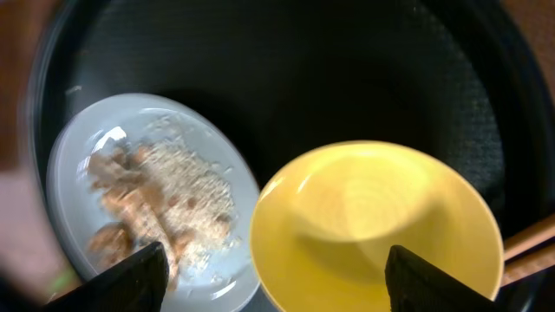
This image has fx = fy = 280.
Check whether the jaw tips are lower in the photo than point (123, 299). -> no
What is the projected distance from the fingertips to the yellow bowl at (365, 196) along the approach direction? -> about 8 centimetres
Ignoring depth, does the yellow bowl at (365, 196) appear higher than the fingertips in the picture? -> yes
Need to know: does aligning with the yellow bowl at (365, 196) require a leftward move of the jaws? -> no
